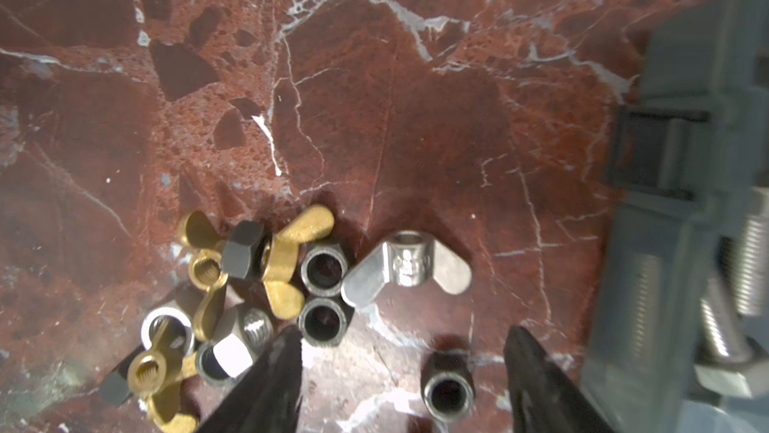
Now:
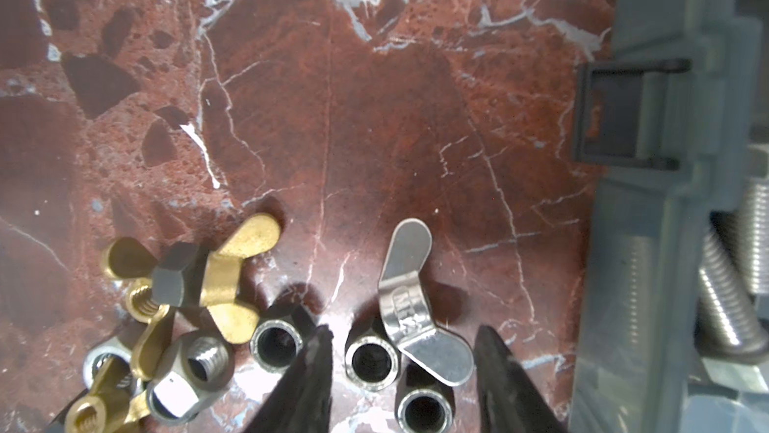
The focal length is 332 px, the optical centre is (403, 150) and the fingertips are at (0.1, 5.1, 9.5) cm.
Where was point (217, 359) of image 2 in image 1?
[262, 330]
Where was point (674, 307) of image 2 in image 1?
[682, 319]
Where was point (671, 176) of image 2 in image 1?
[688, 206]
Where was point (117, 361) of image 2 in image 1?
[173, 322]
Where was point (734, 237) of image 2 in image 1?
[728, 263]
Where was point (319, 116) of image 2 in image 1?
[378, 122]
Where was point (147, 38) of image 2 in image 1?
[231, 36]
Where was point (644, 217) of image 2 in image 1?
[661, 238]
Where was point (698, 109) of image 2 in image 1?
[715, 154]
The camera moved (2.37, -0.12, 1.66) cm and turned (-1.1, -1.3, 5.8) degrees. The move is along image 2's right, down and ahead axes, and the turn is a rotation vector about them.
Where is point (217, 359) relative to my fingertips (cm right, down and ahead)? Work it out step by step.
Same point in image 1: (262, 330)
Lens distortion: small
With the camera's turn undone = (262, 330) rotated by (1.1, 1.3, -5.8) degrees = (290, 333)
Disparity in x = 290 - 217 = 73 px
Pixels from centre = 290 - 403 = -113 px
Depth = (focal length * move right - pixels from centre * move ahead) / disparity = (332 * 2.37 - (-113) * 1.66) / 73 = (786.84 - (-187.58)) / 73 = 974.42 / 73 = 13.3 cm
Right of the camera: about -7.4 cm
Down from the camera: about 7.8 cm
From the fingertips = (right, down, depth) - fingertips = (-7.4, 7.8, 13.3) - (0.1, 5.1, 9.5) = (-7.5, 2.7, 3.8) cm
Would closing now pinch that exact spot? no
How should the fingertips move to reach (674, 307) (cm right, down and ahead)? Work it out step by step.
Same point in image 1: (682, 319)
Lens distortion: small
With the camera's turn undone = (682, 319) rotated by (1.1, 1.3, -5.8) degrees = (708, 285)
Disparity in x = 708 - 674 = 34 px
Pixels from centre = 708 - 403 = 305 px
Depth = (focal length * move right - pixels from centre * move ahead) / disparity = (332 * 2.37 - 305 * 1.66) / 34 = (786.84 - 506.3) / 34 = 280.54 / 34 = 8.3 cm
Right of the camera: about 6.8 cm
Down from the camera: about 3.6 cm
From the fingertips = (right, down, depth) - fingertips = (6.8, 3.6, 8.3) - (0.1, 5.1, 9.5) = (6.7, -1.5, -1.2) cm
Would closing now pinch that exact spot? no
